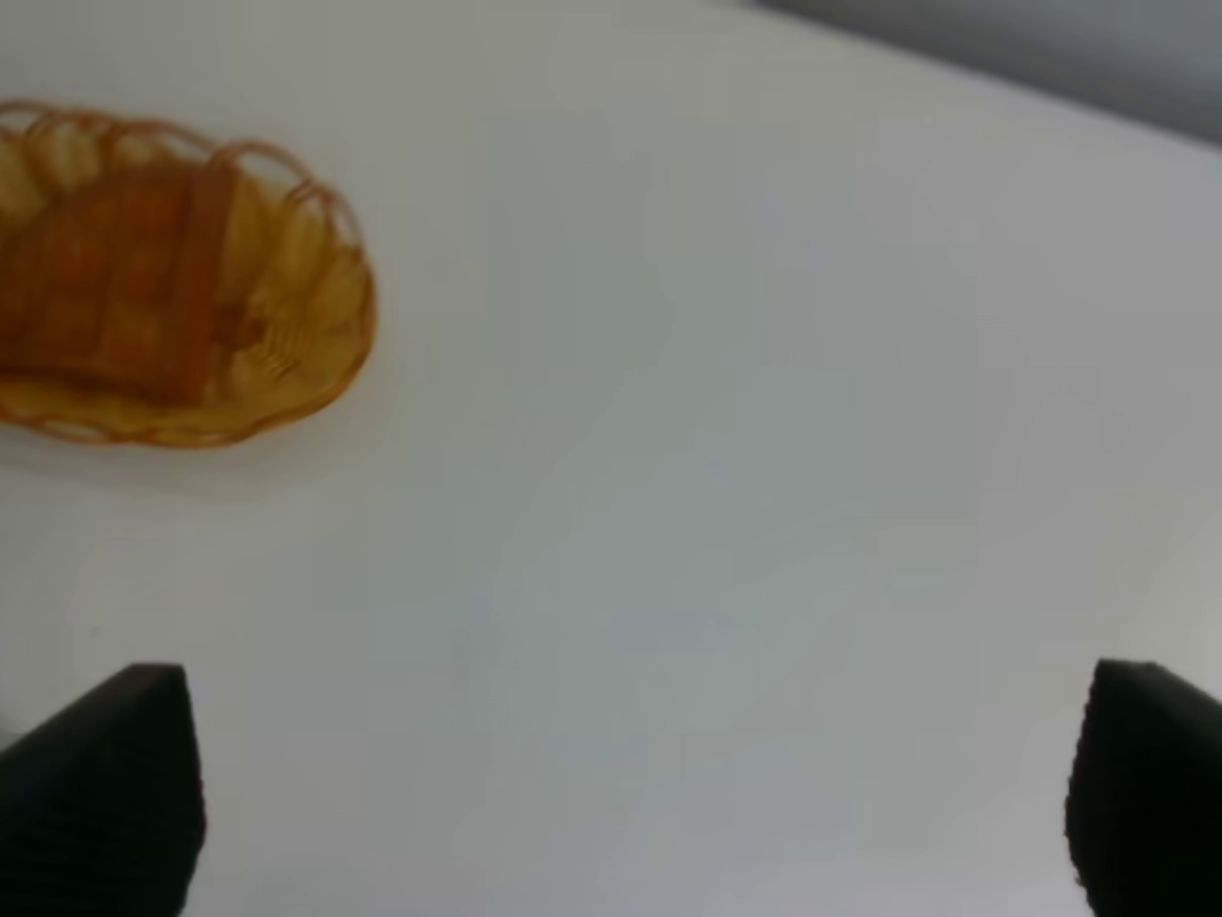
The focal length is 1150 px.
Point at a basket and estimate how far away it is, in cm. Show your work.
Pixel: (316, 304)
Endpoints: (188, 130), (188, 446)
Apparent span = 446 - 130 = 316 px
Real span: about 11.0 cm
Distance = focal length * real span / apparent span = 1150 * 11.0 / 316 = 40.0 cm
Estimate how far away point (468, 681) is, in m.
0.406
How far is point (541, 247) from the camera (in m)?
0.445
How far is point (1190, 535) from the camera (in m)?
0.463
